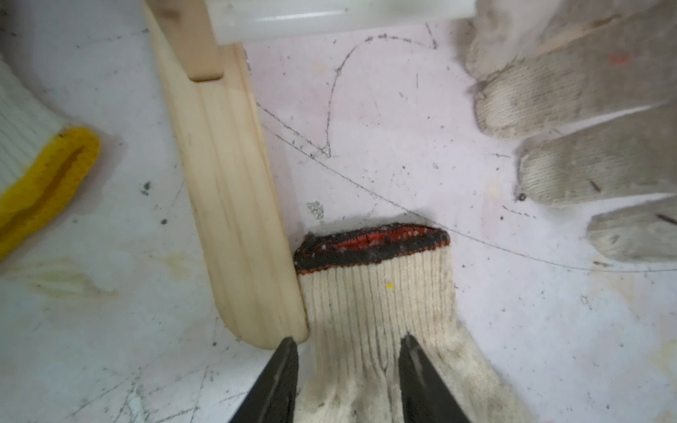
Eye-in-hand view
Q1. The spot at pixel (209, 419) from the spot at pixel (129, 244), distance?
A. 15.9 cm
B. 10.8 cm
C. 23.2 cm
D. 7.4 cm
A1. D

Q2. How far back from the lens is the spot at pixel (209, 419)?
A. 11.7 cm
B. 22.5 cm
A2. A

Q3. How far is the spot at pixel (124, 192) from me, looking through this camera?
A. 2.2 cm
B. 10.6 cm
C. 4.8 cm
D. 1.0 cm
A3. B

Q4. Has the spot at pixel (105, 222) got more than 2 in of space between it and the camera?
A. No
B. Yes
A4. B

